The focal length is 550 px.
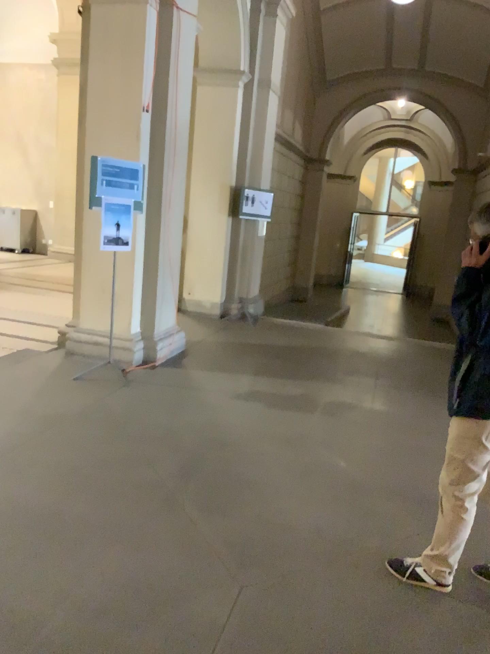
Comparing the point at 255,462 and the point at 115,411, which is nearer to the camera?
the point at 255,462

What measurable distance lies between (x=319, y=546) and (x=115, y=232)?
9.67 ft

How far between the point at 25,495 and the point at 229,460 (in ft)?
3.92

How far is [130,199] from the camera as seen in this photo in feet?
14.8

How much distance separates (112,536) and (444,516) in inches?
58.0

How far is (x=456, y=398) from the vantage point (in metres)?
2.19

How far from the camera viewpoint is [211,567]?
2389 mm

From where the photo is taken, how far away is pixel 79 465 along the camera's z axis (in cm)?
316

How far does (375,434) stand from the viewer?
403cm

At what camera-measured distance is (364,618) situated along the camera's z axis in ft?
7.13

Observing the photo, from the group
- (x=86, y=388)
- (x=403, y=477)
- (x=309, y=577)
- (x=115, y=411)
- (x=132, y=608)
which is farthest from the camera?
(x=86, y=388)

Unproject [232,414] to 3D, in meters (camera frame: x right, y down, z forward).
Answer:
(-0.11, 0.68, 4.18)

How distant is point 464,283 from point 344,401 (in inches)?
105

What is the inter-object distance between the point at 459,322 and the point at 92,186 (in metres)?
3.18

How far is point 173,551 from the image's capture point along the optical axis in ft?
8.09

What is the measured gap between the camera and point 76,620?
202 cm

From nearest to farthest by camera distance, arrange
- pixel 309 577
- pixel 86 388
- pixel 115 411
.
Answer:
pixel 309 577
pixel 115 411
pixel 86 388

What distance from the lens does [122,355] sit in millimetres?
4973

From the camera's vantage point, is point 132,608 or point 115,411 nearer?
point 132,608

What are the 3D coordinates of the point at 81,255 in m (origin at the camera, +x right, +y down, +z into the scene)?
(-1.38, -0.59, 4.62)

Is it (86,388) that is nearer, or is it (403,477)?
(403,477)

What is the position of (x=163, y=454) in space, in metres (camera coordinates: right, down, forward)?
(-0.51, 0.80, 3.40)

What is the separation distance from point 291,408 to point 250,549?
1.93m
